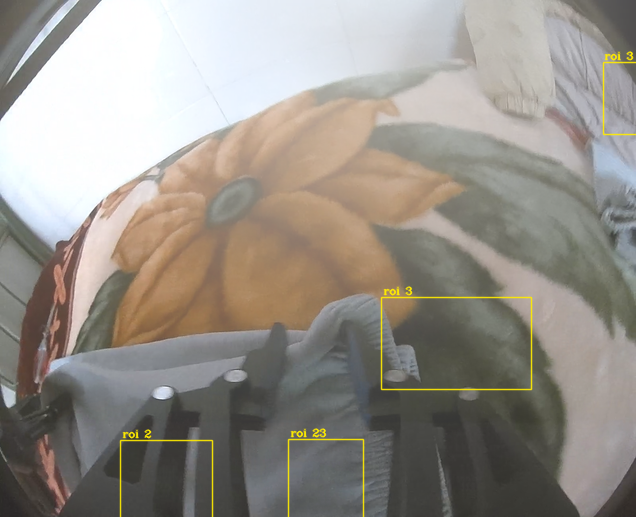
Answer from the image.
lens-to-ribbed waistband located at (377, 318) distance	0.120 meters
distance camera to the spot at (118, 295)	0.266 meters
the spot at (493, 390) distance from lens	0.092 meters
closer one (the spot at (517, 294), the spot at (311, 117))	the spot at (517, 294)
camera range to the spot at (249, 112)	0.468 meters
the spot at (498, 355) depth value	0.102 meters
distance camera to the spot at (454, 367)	0.109 meters
